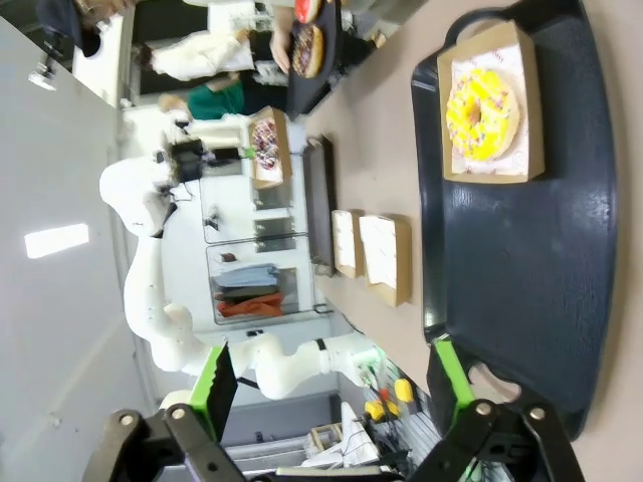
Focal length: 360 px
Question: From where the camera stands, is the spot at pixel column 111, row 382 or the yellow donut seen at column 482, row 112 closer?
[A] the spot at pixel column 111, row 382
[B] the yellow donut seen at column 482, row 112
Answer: [B]

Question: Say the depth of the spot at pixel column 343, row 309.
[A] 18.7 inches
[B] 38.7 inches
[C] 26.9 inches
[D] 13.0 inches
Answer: [B]

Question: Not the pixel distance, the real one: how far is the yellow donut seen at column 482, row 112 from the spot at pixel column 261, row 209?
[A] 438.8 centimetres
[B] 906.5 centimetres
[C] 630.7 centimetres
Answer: [A]

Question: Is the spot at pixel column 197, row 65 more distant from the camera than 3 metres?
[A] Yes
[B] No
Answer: [B]

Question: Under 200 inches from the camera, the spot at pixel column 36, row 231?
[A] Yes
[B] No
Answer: [A]

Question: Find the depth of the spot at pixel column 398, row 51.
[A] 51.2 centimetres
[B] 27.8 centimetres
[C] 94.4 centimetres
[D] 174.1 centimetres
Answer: [A]

